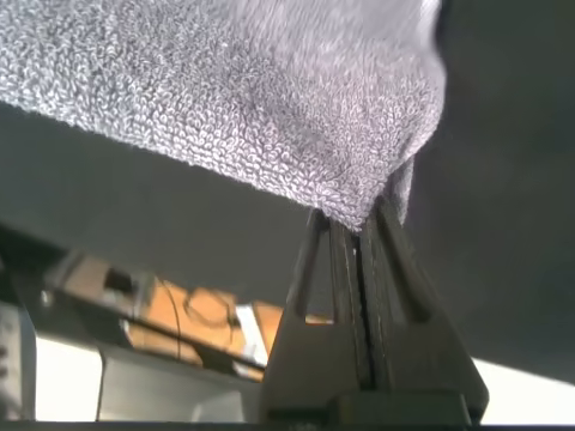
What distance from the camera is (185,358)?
0.334 meters

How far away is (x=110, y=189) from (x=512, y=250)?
25.1cm

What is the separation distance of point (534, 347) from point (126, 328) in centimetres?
33.2

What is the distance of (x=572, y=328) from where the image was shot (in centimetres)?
26.0

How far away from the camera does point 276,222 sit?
0.244m

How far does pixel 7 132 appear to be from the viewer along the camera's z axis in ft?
0.769

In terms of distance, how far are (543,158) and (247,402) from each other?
28.7cm

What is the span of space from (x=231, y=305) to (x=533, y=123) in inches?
9.12

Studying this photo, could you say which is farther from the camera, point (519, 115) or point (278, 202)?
point (278, 202)

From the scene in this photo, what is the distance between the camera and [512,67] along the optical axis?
0.172 meters

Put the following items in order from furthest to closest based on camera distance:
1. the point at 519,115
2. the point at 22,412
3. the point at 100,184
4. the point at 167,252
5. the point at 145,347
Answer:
the point at 22,412 → the point at 145,347 → the point at 167,252 → the point at 100,184 → the point at 519,115

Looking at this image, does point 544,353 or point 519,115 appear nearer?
point 519,115

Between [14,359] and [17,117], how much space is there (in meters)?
0.234

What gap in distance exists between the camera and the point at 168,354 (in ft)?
1.093

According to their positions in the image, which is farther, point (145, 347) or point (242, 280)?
point (145, 347)

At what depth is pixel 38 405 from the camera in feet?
1.203

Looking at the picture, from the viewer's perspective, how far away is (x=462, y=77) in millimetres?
178

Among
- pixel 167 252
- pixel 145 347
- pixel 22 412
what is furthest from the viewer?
pixel 22 412

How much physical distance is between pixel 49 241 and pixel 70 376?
0.439 ft

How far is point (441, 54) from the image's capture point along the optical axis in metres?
0.174

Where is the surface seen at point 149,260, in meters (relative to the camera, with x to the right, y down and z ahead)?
(-0.096, 0.032, 0.281)

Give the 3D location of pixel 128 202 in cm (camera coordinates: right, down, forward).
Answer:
(-9.8, -0.8, 25.2)

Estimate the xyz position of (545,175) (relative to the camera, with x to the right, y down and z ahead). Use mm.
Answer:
(140, -22, 198)
